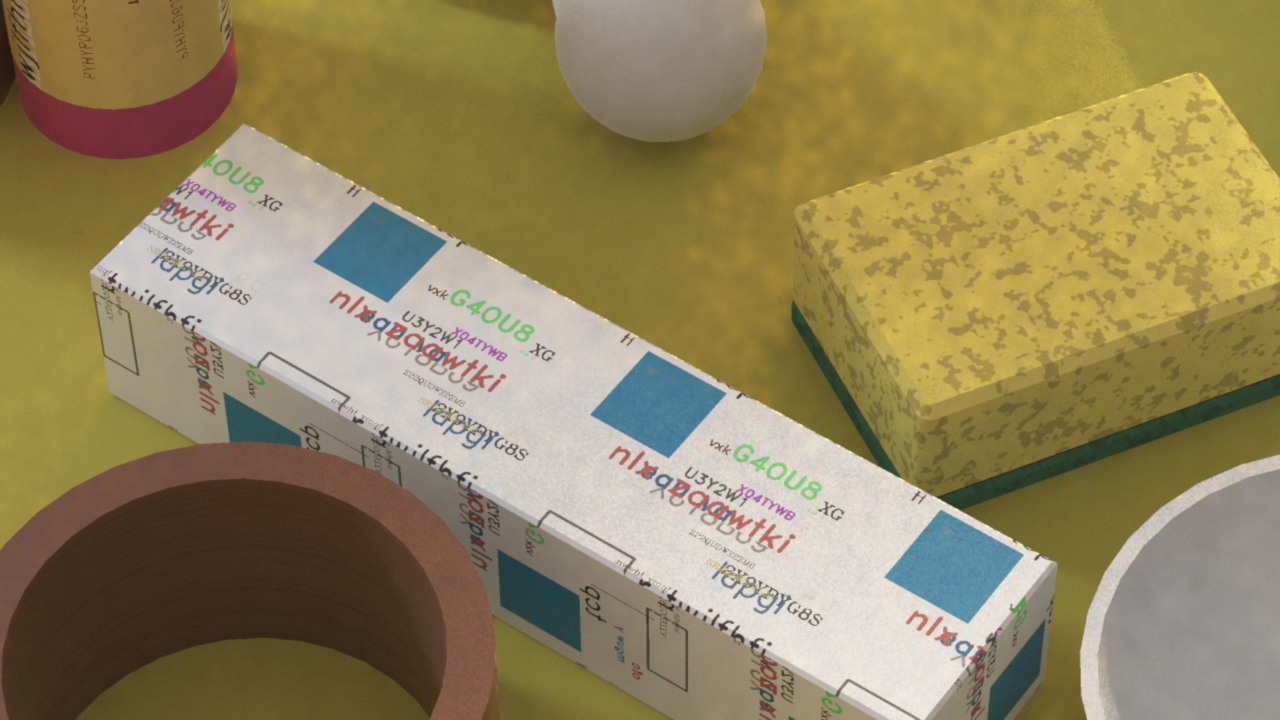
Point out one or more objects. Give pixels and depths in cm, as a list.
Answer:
- sponge (1048,292): 80.0 cm

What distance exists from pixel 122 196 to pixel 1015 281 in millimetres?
185

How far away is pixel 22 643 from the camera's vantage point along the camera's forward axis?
0.746 meters

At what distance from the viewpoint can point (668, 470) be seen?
2.526ft

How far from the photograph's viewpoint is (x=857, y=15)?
893 millimetres

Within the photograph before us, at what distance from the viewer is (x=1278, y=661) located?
30.78 inches

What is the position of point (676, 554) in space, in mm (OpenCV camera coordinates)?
(6, 34, 758)

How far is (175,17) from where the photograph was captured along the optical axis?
0.844 meters

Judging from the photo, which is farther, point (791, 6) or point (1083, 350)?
point (791, 6)

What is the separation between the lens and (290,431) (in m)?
0.795

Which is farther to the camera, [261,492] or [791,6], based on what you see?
[791,6]

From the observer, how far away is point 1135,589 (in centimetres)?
76.4

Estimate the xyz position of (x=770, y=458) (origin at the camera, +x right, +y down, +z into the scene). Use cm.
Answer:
(2.3, 1.8, 77.1)

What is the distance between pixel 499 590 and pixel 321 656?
3.5 cm

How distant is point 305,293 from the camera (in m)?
0.797

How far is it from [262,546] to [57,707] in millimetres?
47

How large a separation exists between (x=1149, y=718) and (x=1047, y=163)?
117 mm

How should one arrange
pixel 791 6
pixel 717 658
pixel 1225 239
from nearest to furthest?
pixel 717 658, pixel 1225 239, pixel 791 6
